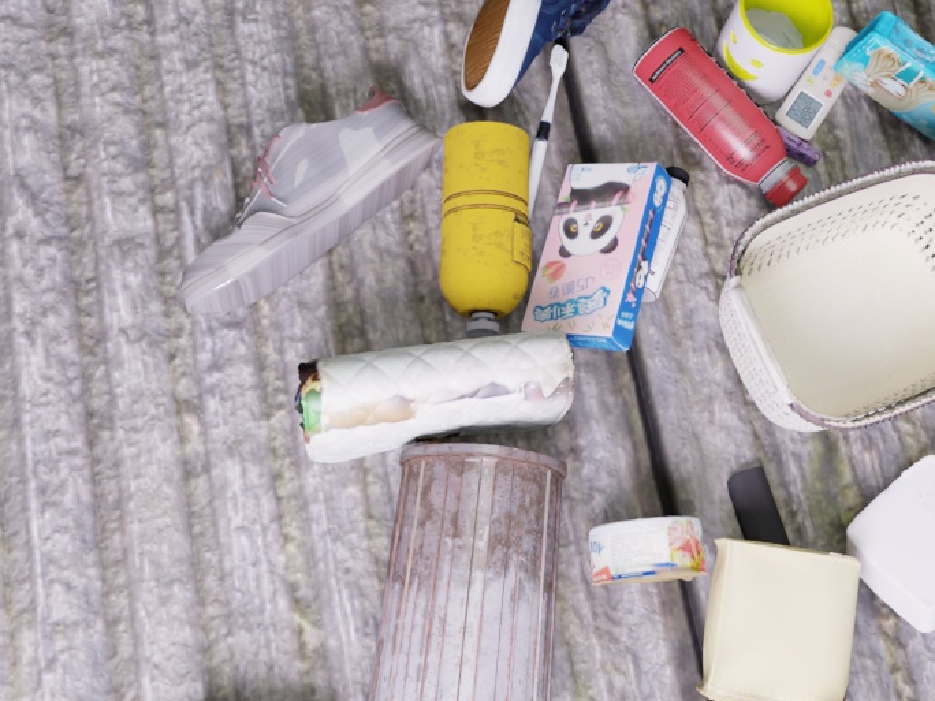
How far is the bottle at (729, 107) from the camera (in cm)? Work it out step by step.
Edge pixels: (652, 45), (794, 198)
Physical span ≈ 17.9 cm
Span in pixels = √((794 − 652)² + (198 − 45)²) = 209 px
Focal length ≈ 1250 px
Depth = focal length × physical span ÷ span in pixels = 1250 × 17.9 ÷ 209 = 107.1 cm
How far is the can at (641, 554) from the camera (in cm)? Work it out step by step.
Edge pixels: (588, 553), (705, 545)
Physical span ≈ 8.7 cm
Span in pixels = √((705 − 588)² + (553 − 545)²) = 117 px
Depth = focal length × physical span ÷ span in pixels = 1250 × 8.7 ÷ 117 = 92.9 cm
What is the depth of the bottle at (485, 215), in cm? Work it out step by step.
Edge pixels: (486, 121), (485, 334)
Physical span ≈ 16.9 cm
Span in pixels = √((486 − 485)² + (334 − 121)²) = 213 px
Depth = focal length × physical span ÷ span in pixels = 1250 × 16.9 ÷ 213 = 99.2 cm
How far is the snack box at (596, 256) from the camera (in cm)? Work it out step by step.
Edge pixels: (620, 163), (575, 347)
Physical span ≈ 15.2 cm
Span in pixels = √((620 − 575)² + (347 − 163)²) = 189 px
Depth = focal length × physical span ÷ span in pixels = 1250 × 15.2 ÷ 189 = 100.5 cm
